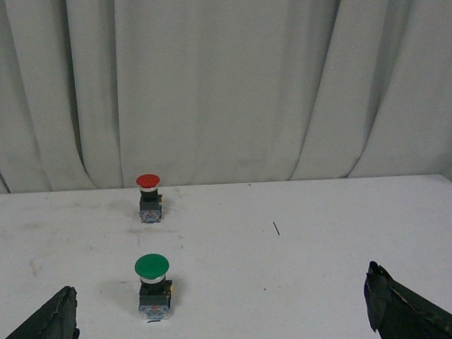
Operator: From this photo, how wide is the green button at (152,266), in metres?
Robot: 0.037 metres
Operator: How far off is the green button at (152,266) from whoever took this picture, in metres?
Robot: 0.394 metres
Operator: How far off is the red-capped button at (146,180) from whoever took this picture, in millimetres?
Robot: 578 millimetres
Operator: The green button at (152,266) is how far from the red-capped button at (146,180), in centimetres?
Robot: 21.4 centimetres
